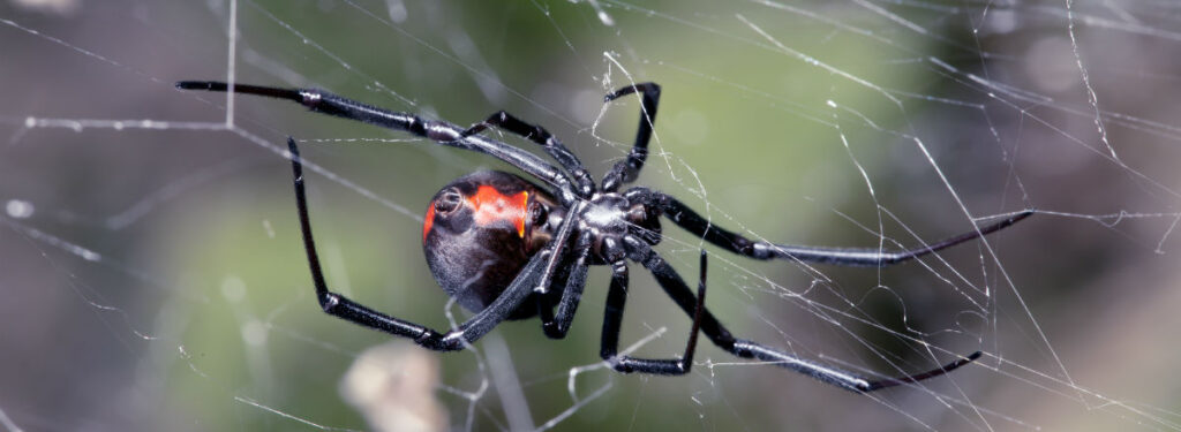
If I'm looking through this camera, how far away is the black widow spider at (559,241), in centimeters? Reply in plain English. The range from the camera to the black widow spider at (559,241) is 4.2 cm.
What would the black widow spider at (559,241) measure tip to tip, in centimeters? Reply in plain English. Tip to tip, the black widow spider at (559,241) measures about 3.7 cm.
